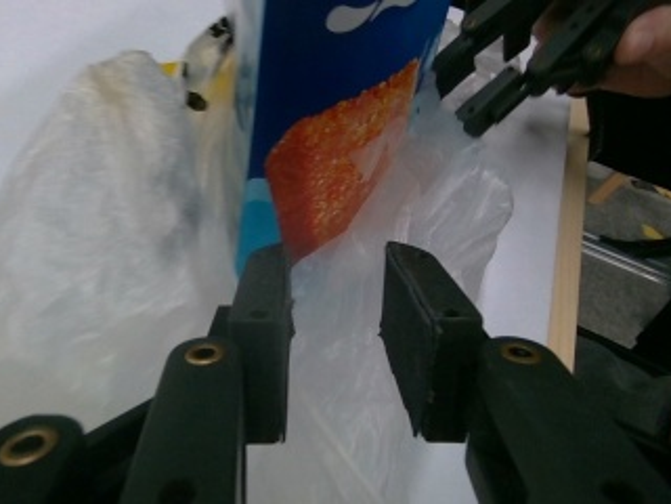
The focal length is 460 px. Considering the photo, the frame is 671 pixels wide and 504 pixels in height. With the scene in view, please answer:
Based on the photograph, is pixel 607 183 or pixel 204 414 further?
pixel 607 183

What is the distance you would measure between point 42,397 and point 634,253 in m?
1.543

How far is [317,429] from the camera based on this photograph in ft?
0.577

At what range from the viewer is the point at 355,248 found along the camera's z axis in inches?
9.03

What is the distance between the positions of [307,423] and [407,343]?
4.07 inches

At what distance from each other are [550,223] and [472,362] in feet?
0.779

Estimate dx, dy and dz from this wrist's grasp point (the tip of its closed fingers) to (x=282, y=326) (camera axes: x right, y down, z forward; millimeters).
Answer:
(-8, 5, -39)

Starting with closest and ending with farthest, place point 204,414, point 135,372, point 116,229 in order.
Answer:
point 204,414 → point 135,372 → point 116,229

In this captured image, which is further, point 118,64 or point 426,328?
point 118,64

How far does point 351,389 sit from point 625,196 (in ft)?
5.535

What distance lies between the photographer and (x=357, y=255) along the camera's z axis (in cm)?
22.8

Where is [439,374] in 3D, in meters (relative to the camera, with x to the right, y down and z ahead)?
(0.017, 0.021, 0.078)

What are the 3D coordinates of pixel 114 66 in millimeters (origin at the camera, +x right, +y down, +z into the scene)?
(-135, -113, 264)

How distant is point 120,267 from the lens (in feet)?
0.616

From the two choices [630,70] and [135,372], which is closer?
[135,372]

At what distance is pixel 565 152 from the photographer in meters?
0.339

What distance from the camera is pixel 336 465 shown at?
170mm

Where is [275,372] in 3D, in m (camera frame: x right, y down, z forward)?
(-0.010, 0.020, 0.074)

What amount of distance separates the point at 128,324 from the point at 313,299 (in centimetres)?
7.9

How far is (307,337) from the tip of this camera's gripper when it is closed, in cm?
8.7

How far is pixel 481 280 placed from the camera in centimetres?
24.4

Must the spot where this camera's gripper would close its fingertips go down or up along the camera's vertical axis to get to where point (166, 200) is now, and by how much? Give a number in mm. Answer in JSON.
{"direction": "up", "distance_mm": 32}

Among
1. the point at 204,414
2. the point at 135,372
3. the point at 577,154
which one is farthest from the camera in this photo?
the point at 577,154

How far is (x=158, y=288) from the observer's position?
18.7 cm

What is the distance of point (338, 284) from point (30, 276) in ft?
0.439

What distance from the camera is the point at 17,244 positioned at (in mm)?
187

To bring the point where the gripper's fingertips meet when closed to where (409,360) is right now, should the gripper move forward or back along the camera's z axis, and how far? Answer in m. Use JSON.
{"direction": "back", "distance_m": 0.026}
